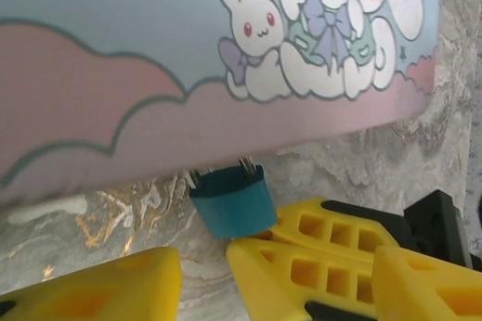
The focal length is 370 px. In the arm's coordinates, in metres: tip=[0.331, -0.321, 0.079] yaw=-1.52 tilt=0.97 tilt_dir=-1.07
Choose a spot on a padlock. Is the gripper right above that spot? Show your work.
Padlock: pixel (236, 202)
Where the gripper would land: (137, 218)
Gap right in the image ≈ 0.010 m
Gap up in the image ≈ 0.011 m
Image right, in the arm's axes = (cos(yaw), sin(yaw)) = (cos(-1.52), sin(-1.52)) = (0.051, -0.999)
Image up, in the arm's axes = (-sin(yaw), cos(yaw)) = (0.999, 0.051)
Move = gap right · image right + gap up · image up = 0.010 · (0.051, -0.999) + 0.011 · (0.999, 0.051) = (0.011, -0.009) m
New position = tip + move = (0.331, -0.321) + (0.011, -0.009) = (0.342, -0.330) m
Length of the move = √(0.011² + (-0.009)²) = 0.014 m
Lined up (within 0.02 m)? 0.014 < 0.02, so yes
